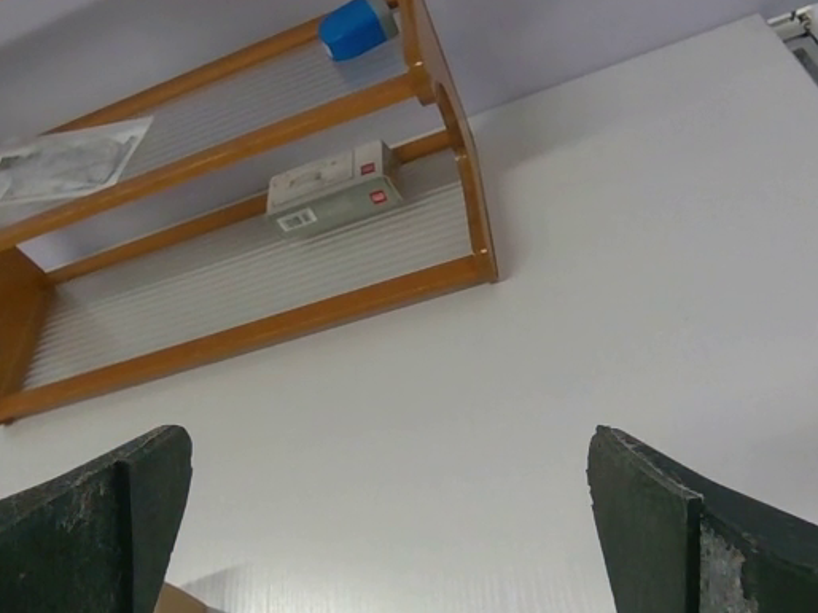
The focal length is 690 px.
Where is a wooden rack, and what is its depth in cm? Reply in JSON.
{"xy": [159, 306], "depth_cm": 65.1}
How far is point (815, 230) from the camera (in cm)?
45.6
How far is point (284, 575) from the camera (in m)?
0.448
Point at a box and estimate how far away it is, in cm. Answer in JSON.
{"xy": [342, 187], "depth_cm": 58.2}
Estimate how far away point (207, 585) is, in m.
0.464
